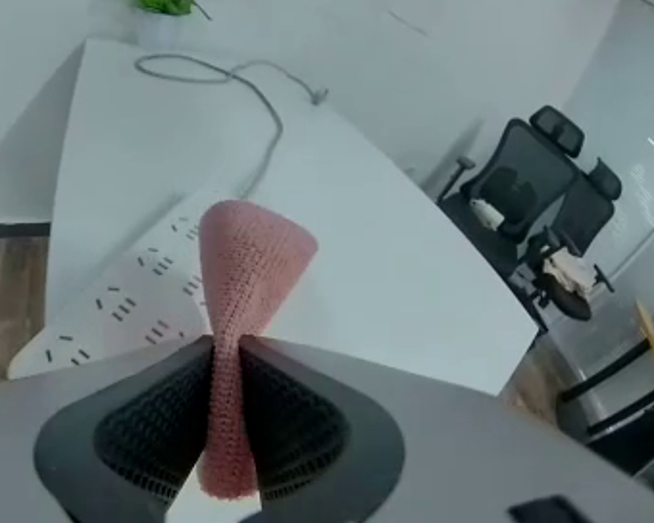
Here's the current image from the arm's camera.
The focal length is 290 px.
How far away does the white strip near (127,302) sit from the point where this was shot? A rough figure will do. Answer in a sentence. The distance from the camera to the white strip near (127,302) comes out to 6 in.
How far away does the pink cloth near (251,258) sit from the point where this was shot? A rough figure will do. Answer in a sentence. The distance from the camera to the pink cloth near (251,258) comes out to 5 in.
How far away does pixel (431,310) sit from the point where this was shot? A rough figure will do. Answer in a sentence. The distance from the camera to pixel (431,310) comes out to 14 in.
How far away does pixel (422,83) sit from the point where this was shot? A rough figure will do. Answer in a sentence. The distance from the camera to pixel (422,83) comes out to 49 in.
How far away does pixel (456,20) sit from the point where this was shot? A rough figure will do. Answer in a sentence. The distance from the camera to pixel (456,20) comes out to 41 in.
How far away does pixel (433,352) sit from the point where this was shot? A rough figure will do. Answer in a sentence. The distance from the camera to pixel (433,352) comes out to 13 in.
